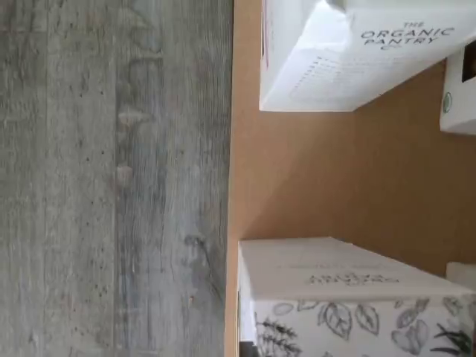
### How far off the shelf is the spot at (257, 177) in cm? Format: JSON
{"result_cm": 0.0}

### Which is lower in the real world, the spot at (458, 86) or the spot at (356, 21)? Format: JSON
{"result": "spot at (458, 86)"}

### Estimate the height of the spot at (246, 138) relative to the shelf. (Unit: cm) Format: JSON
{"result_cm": 0.0}

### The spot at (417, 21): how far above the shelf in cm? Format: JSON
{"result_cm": 17.3}

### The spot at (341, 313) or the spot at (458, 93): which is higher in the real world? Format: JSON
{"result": "spot at (341, 313)"}

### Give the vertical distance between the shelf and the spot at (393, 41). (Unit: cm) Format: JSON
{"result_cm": 15.8}

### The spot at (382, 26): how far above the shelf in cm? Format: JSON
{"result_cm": 17.0}

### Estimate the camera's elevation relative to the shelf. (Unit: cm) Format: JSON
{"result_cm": 30.7}

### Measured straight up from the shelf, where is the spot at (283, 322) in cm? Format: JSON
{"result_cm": 18.4}

